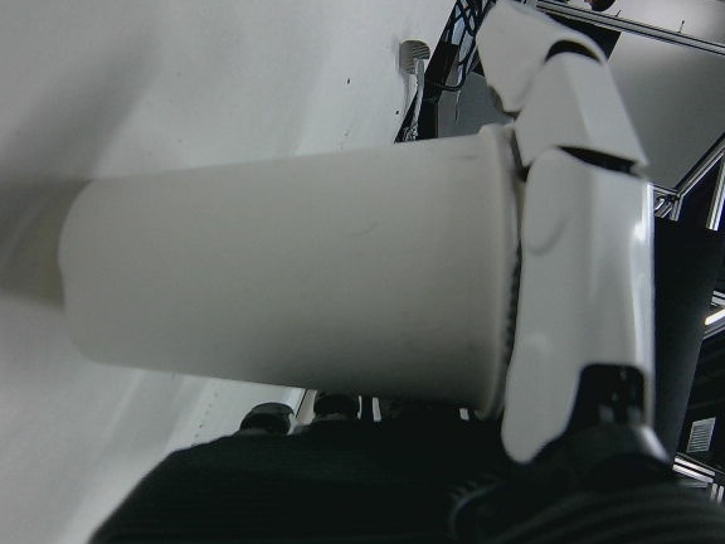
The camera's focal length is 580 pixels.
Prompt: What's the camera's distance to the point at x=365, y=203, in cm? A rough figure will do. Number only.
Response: 11

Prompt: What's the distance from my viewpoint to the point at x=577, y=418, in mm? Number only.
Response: 75

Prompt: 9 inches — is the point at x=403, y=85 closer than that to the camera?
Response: No.

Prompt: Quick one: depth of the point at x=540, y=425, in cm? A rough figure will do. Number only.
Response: 8

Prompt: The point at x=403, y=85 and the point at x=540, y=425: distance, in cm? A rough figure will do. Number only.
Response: 42

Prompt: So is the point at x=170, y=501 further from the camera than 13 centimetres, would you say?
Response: No.

